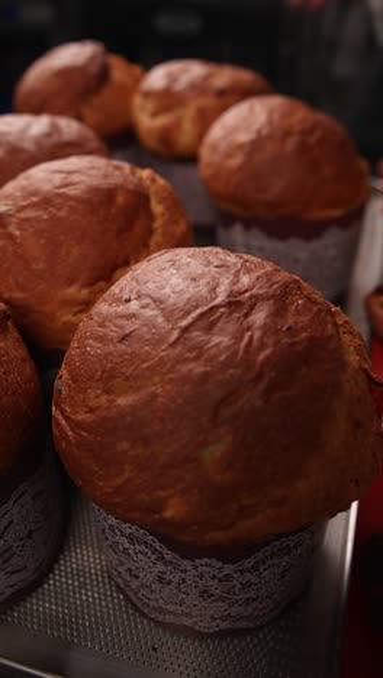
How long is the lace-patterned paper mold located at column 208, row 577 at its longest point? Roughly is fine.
10 centimetres.
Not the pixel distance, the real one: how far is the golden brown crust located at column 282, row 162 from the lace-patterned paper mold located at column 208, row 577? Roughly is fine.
30 centimetres.
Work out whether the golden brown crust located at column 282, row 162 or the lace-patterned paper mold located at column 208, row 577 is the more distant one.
The golden brown crust.
